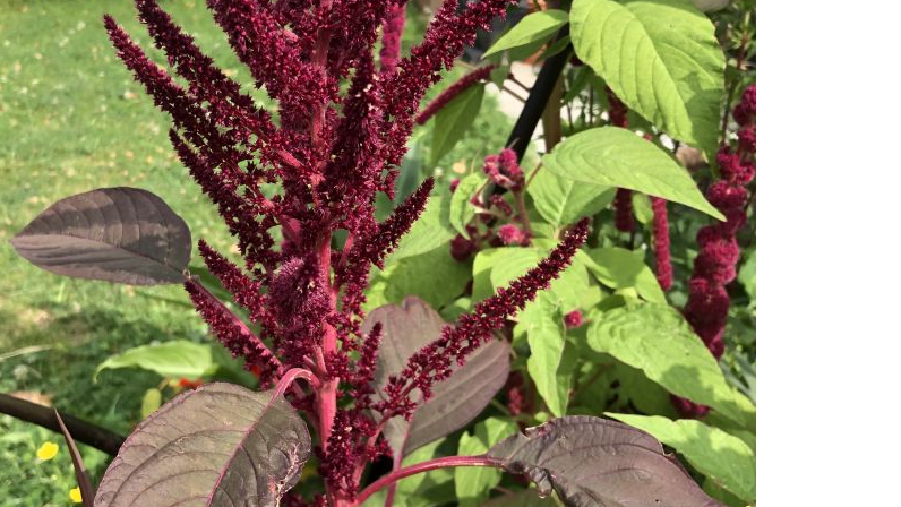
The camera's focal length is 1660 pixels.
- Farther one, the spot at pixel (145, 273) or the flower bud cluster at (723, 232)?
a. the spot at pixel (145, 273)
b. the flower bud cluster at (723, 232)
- b
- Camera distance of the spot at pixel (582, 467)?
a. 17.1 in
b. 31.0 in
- b
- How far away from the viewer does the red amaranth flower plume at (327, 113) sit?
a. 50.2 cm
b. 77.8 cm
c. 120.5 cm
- b
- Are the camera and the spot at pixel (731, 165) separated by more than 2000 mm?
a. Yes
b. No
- b
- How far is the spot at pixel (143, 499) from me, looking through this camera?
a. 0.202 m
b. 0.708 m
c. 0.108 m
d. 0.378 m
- b
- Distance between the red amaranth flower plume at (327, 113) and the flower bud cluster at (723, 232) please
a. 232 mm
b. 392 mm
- b
